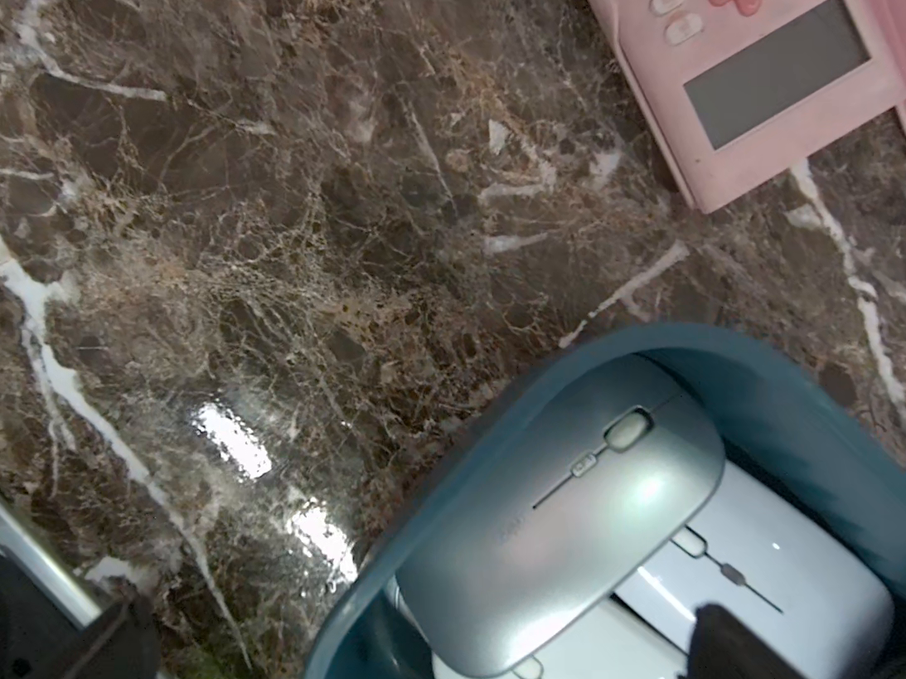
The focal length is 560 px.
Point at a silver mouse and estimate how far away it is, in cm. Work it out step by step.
Pixel: (612, 468)
Edge pixels: (425, 638), (691, 396)
Apparent size = sqrt((691 - 425)^2 + (638 - 396)^2) = 360 px
True size: about 10.7 cm
Distance = focal length * true size / apparent size = 560 * 10.7 / 360 = 16.6 cm
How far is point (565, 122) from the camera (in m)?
0.197
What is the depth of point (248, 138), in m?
0.196
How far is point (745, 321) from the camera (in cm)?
20.1
